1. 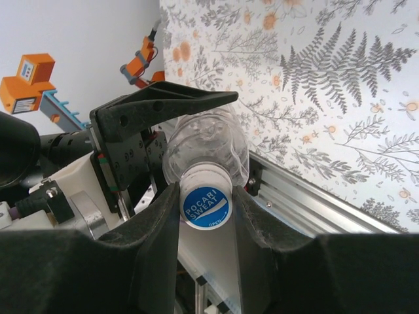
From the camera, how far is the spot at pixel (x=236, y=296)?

678 millimeters.

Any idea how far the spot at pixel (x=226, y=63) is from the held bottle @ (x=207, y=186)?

368 millimeters.

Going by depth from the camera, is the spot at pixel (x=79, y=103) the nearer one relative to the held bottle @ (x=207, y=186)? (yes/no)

No.

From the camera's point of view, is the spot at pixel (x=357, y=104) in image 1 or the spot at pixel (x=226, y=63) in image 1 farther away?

The spot at pixel (x=226, y=63) in image 1.

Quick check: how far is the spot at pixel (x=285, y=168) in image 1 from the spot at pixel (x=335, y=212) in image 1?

97 millimeters.

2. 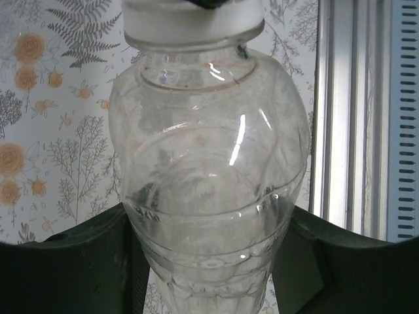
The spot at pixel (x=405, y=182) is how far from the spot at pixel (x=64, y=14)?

481 millimeters.

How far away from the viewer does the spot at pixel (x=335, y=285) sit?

59 millimeters.

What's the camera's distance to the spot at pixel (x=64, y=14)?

334 millimeters.

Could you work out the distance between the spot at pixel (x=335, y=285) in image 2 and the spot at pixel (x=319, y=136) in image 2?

284 millimeters.

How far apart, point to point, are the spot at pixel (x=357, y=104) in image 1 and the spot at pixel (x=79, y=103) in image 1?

586 millimeters.

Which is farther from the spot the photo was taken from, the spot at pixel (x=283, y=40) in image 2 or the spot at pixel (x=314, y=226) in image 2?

The spot at pixel (x=283, y=40) in image 2.

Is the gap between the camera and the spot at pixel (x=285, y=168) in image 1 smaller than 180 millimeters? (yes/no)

No.

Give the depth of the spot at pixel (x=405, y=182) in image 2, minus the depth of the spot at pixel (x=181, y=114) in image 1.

104 millimeters.

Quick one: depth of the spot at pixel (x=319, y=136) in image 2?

315 millimeters.

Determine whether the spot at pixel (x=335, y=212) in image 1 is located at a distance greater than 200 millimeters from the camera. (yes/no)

Yes.

